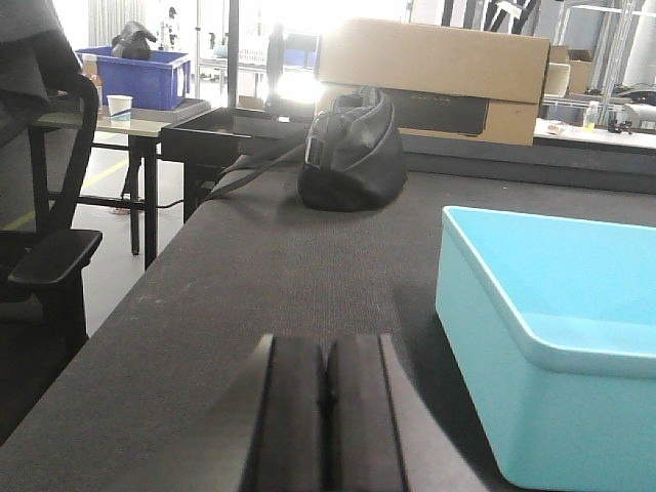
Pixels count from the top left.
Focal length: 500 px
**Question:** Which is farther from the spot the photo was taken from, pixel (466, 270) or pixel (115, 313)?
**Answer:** pixel (115, 313)

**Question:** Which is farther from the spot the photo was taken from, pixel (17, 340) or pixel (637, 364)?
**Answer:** pixel (17, 340)

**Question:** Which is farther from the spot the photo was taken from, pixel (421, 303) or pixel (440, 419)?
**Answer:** pixel (421, 303)

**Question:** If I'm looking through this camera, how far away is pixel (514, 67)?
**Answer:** approximately 1.082 meters

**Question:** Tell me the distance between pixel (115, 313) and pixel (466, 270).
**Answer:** approximately 0.301 meters

